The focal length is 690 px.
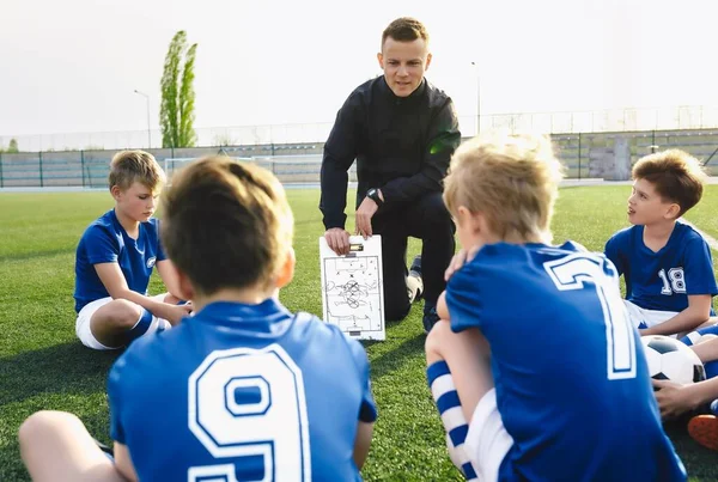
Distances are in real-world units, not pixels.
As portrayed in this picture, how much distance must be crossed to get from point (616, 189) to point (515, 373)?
2090 centimetres

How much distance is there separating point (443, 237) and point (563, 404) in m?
2.98

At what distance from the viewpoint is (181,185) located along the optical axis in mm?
1553

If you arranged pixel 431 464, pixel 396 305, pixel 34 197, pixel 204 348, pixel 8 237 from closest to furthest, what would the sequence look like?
pixel 204 348 → pixel 431 464 → pixel 396 305 → pixel 8 237 → pixel 34 197

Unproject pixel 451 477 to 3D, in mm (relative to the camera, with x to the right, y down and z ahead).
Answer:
(310, 792, 2299)

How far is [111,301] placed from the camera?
12.1 ft

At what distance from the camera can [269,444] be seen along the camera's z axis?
1336 mm

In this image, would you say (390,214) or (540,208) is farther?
(390,214)

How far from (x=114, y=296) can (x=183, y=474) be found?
8.80ft

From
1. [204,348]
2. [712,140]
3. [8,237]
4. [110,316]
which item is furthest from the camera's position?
[712,140]

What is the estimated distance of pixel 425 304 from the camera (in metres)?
4.55

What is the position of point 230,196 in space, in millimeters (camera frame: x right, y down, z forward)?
(-284, -98, 1516)

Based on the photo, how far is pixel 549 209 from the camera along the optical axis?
2.00m

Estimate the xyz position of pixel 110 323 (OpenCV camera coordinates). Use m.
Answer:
(-1.33, 0.44, 3.68)

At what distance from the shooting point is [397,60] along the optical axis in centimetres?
433

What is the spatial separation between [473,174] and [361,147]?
2884mm

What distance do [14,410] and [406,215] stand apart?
8.77ft

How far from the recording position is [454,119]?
469 cm

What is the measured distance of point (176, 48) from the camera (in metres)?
47.2

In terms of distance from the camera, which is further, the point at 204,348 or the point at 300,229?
the point at 300,229

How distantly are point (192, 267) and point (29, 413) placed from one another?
1884mm

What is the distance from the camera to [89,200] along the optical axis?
2238 centimetres
